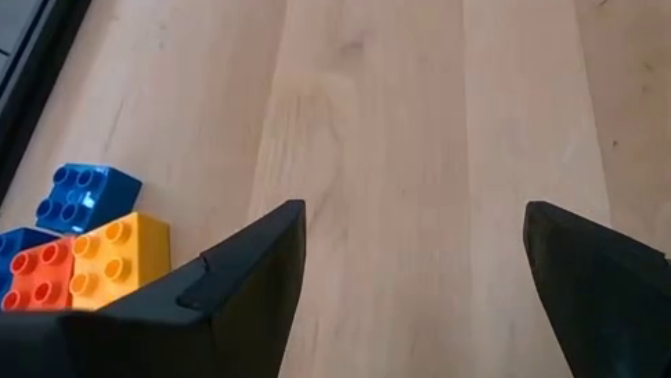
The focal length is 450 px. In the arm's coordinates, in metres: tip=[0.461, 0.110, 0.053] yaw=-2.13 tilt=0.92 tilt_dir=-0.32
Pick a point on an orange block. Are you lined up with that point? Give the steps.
Orange block: at (39, 263)
Spot straight below the gripper: (454, 282)
Gap right in the picture ≈ -0.171 m
Gap up in the picture ≈ 0.015 m
Picture right, in the arm's axes = (cos(yaw), sin(yaw)) = (cos(-2.13), sin(-2.13)) = (-0.531, -0.848)
Picture up, in the arm's axes = (-sin(yaw), cos(yaw)) = (0.848, -0.531)
Move = gap right × picture right + gap up × picture up = -0.171 × (-0.531, -0.848) + 0.015 × (0.848, -0.531) = (0.104, 0.137) m
Goal = tip + move = (0.461, 0.110) + (0.104, 0.137) = (0.565, 0.247) m
Length of the move = √(0.104² + 0.137²) = 0.172 m
Lined up (within 0.02 m)? 0.172 ≥ 0.02, so no
